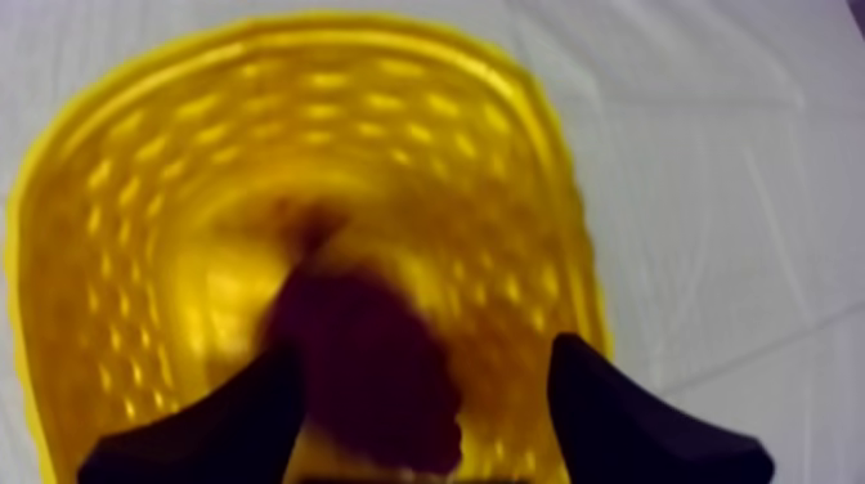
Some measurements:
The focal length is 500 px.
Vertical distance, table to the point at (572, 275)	85 mm
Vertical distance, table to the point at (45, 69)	0 mm
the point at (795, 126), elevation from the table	0 mm
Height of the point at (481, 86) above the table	86 mm
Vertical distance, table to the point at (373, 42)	91 mm
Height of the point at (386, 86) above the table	67 mm
